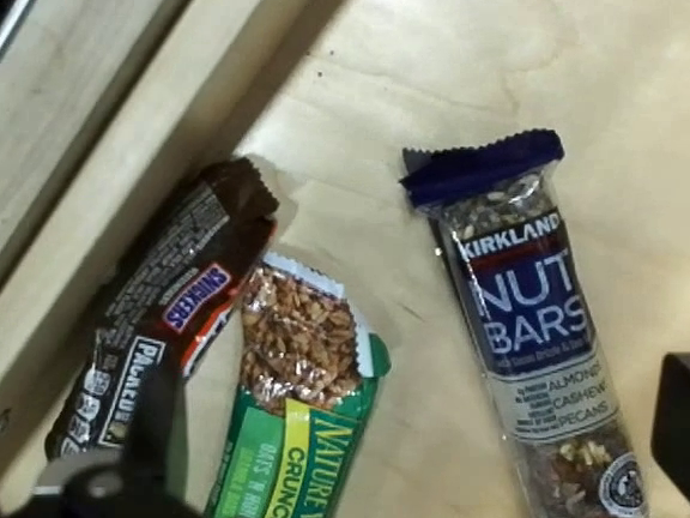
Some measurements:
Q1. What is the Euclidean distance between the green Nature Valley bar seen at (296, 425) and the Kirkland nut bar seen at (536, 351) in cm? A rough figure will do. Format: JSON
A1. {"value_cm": 8}

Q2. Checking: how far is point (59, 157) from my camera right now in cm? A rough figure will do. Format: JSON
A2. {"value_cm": 17}

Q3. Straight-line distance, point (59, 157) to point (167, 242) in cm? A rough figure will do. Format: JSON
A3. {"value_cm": 9}

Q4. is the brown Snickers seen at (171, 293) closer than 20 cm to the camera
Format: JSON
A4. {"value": false}

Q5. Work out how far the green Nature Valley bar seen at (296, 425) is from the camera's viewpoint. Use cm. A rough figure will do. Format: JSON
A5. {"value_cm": 27}

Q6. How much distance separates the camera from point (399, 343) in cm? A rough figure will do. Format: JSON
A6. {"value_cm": 29}

